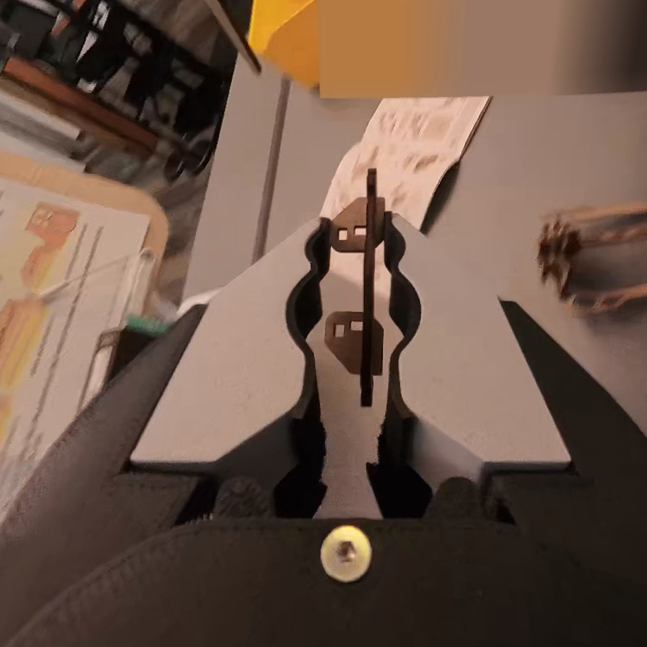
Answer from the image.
From the lens, the tan board located at (141, 204) is about 45.0 centimeters away.
The straight-line distance between the white folded sheet located at (423, 147) and the tan board located at (141, 204) is 30.0 centimeters.
The range from the camera to the white folded sheet located at (423, 147) is 39.7 centimeters.
The estimated distance from the partly built wooden assembly located at (559, 246) to pixel (201, 421) is 24.3 centimeters.
The straight-line distance between pixel (150, 74) and pixel (373, 452) is 246.4 centimeters.
Relative to the camera, the partly built wooden assembly located at (559, 246) sits at a depth of 24.3 centimeters.
Pixel (373, 452) has a depth from the camera of 36.8 centimeters.
